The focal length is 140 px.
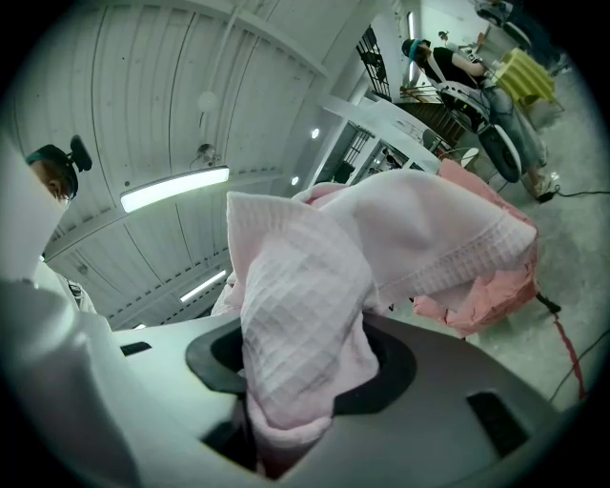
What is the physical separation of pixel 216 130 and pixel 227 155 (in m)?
0.396

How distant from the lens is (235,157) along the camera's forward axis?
1732 mm

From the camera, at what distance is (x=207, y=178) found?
1322 mm

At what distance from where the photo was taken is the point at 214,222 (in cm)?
229.2

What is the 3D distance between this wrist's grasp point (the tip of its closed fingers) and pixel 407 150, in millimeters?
2024

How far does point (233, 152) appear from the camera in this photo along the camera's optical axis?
162.7cm

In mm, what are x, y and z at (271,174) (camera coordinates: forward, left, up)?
(2472, 603, 1197)

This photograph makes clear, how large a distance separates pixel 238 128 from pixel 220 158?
0.447 metres

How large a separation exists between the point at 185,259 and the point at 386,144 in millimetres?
3662

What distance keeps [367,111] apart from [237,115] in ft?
5.230

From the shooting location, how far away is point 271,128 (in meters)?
1.785

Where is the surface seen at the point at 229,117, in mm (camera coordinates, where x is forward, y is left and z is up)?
(1220, 844, 1383)

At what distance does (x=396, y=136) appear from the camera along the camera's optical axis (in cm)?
130.6

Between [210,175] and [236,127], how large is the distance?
0.708 meters

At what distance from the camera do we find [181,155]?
1.119m

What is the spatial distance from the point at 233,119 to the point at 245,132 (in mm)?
268

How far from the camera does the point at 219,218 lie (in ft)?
7.606

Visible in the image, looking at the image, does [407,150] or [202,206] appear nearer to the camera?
[407,150]

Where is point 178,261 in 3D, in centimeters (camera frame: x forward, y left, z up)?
(208.6, 224.8, -38.8)

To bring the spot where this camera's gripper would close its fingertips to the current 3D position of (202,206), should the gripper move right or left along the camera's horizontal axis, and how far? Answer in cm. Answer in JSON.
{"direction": "left", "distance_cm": 149.3}

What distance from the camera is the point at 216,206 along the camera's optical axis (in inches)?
81.94
